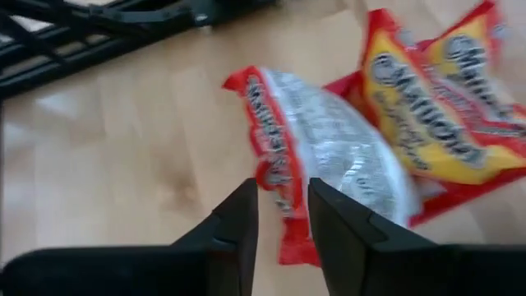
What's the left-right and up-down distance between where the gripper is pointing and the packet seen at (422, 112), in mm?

right: 90 millimetres and up: 18 millimetres

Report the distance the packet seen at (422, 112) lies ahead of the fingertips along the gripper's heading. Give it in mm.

about 70 millimetres

